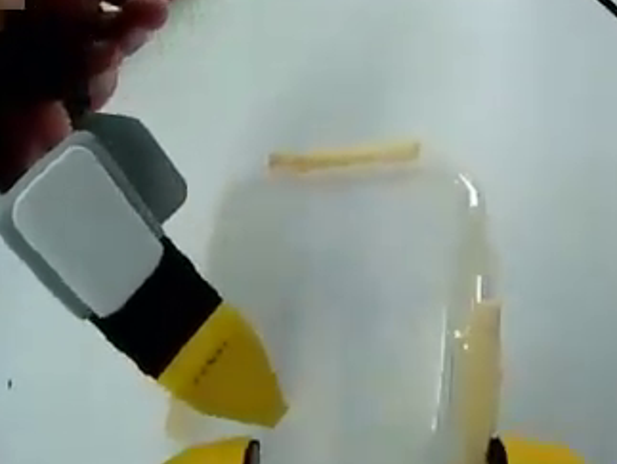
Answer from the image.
<question>How far is point (x=212, y=272) away from point (x=381, y=419)? I need it in cm. Use a full sentence.</question>
<answer>Between point (x=212, y=272) and point (x=381, y=419), the distance is 14.5 cm.</answer>
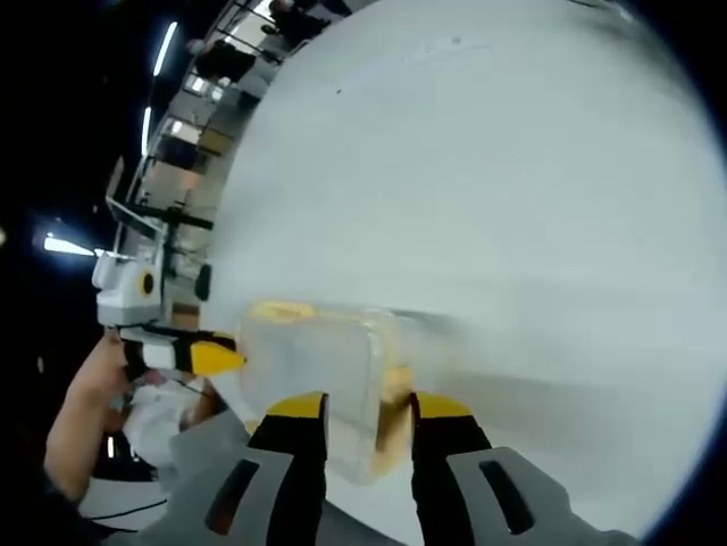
<question>How far is point (x=400, y=222) away from point (x=465, y=297)? I need it in cm. Use a full sentence.</question>
<answer>Between point (x=400, y=222) and point (x=465, y=297), the distance is 8.7 cm.</answer>
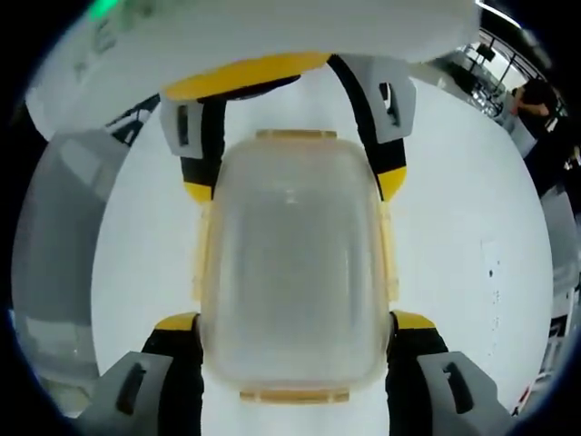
<question>How far is point (x=387, y=188) away from point (x=173, y=111)? I need it in cm. Use a full sentence.</question>
<answer>Between point (x=387, y=188) and point (x=173, y=111), the distance is 13.1 cm.</answer>
